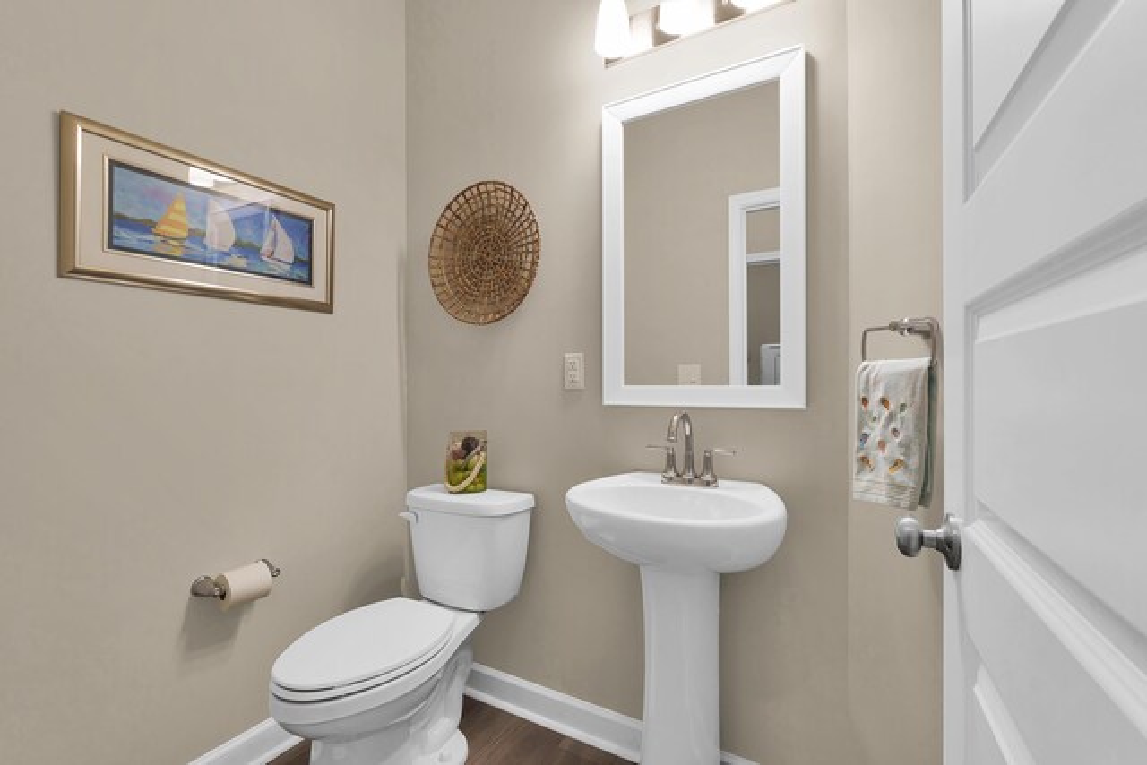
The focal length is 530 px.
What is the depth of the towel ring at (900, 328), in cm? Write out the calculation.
Edges: (861, 338), (939, 340)
True size ≈ 15.6 cm
Size in the image = sqrt((939 - 861)^2 + (340 - 338)^2) = 78 px
Distance = focal length * true size / size in the image = 530 * 15.6 / 78 = 106.0 cm
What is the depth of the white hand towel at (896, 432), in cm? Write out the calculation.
Edges: (892, 359), (890, 507)
True size ≈ 29.9 cm
Size in the image = sqrt((892 - 890)^2 + (507 - 359)^2) = 148 px
Distance = focal length * true size / size in the image = 530 * 29.9 / 148 = 107.1 cm
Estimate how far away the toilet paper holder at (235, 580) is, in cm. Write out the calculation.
Edges: (191, 595), (280, 570)
True size ≈ 25.7 cm
Size in the image = sqrt((280 - 191)^2 + (595 - 570)^2) = 92 px
Distance = focal length * true size / size in the image = 530 * 25.7 / 92 = 148.1 cm
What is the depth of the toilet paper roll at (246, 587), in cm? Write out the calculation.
Edges: (221, 591), (277, 571)
True size ≈ 16.7 cm
Size in the image = sqrt((277 - 221)^2 + (591 - 571)^2) = 59 px
Distance = focal length * true size / size in the image = 530 * 16.7 / 59 = 150.0 cm
